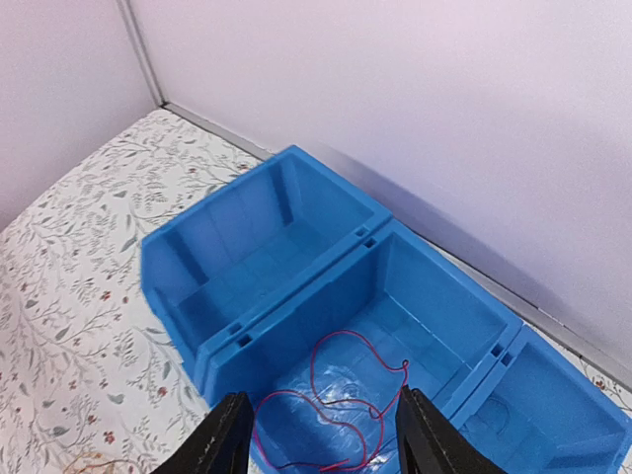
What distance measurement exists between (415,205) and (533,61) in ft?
0.792

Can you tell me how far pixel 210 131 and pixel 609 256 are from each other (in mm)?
653

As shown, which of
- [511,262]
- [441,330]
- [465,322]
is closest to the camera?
[465,322]

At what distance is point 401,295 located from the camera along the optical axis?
35.2 cm

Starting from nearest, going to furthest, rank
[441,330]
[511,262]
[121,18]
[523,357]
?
[523,357]
[441,330]
[511,262]
[121,18]

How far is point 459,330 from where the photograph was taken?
0.293 meters

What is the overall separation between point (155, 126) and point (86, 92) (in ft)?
0.669

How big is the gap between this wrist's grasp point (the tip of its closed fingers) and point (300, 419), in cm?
24.6

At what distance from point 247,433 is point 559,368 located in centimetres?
24.4

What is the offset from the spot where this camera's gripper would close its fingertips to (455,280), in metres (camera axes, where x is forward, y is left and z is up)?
(0.169, -0.114, 0.014)

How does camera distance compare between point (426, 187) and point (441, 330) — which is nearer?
point (441, 330)

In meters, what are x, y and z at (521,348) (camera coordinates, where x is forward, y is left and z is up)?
(0.217, -0.158, -0.087)

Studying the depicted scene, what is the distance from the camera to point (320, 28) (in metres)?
0.319

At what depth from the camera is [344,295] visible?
307 mm

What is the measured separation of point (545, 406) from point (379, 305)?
211 millimetres

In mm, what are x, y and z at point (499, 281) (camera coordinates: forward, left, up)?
(390, -235, -61)

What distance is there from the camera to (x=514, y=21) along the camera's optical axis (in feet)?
0.616

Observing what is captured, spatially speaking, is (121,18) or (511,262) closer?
(511,262)

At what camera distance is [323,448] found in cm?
28.1

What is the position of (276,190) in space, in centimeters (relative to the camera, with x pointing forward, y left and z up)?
(38.9, 4.8, 5.2)

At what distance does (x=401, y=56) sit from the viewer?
0.928 ft

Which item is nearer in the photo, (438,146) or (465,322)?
(465,322)

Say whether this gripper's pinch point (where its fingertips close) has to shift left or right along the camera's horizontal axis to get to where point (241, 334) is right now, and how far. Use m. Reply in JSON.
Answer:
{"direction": "left", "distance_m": 0.060}

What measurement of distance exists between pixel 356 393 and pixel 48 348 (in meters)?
0.426

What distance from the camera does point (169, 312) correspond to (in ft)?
1.094

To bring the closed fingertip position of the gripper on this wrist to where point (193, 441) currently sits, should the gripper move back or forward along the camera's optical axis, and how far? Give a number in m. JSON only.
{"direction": "back", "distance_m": 0.029}

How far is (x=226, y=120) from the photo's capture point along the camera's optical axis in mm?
613
